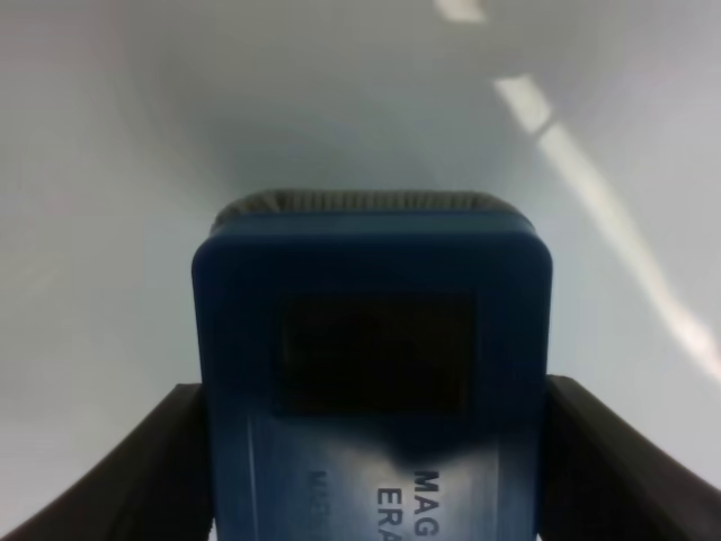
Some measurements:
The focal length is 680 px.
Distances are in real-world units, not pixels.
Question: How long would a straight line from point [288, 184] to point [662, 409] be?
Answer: approx 0.117 meters

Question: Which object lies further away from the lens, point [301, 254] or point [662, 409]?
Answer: Point [662, 409] is deeper.

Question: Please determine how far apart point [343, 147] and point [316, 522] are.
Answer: Roughly 0.092 meters.

